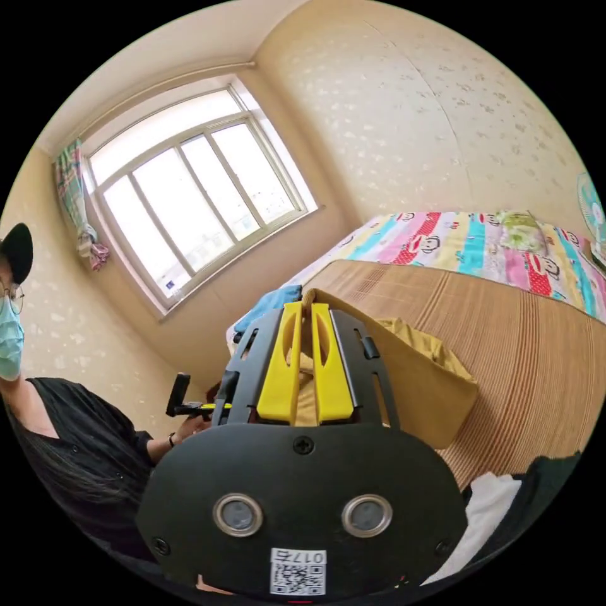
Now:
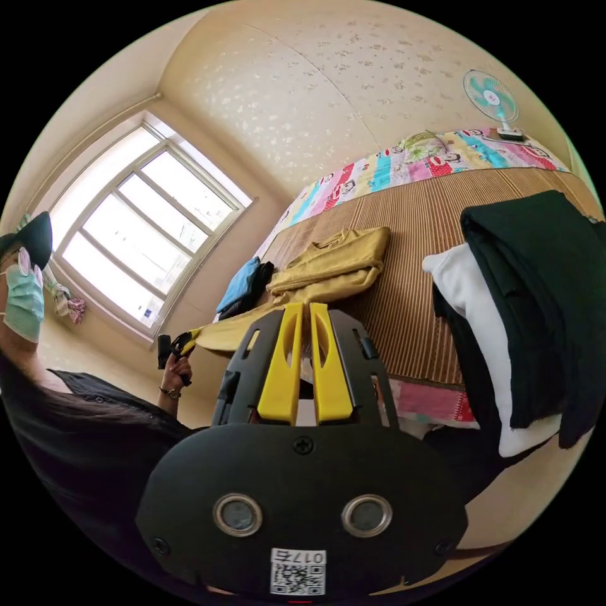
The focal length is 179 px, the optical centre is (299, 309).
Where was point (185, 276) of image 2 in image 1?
[221, 261]
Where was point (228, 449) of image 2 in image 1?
on the gripper
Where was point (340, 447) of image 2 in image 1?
on the gripper
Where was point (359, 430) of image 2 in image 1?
on the gripper
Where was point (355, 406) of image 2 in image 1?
on the gripper
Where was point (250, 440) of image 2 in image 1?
on the gripper
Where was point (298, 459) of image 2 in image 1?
on the gripper
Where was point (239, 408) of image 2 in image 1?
on the gripper
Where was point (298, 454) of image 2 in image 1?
on the gripper
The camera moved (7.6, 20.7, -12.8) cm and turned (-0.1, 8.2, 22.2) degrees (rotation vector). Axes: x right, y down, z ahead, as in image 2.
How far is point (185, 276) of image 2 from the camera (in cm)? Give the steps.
In image 1: (221, 261)
Lens distortion: too large to triangulate
Estimated depth ~ 134.6 cm
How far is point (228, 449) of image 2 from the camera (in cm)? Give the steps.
In image 1: it moves with the camera, so can't triangulate
Estimated depth ~ 4.2 cm
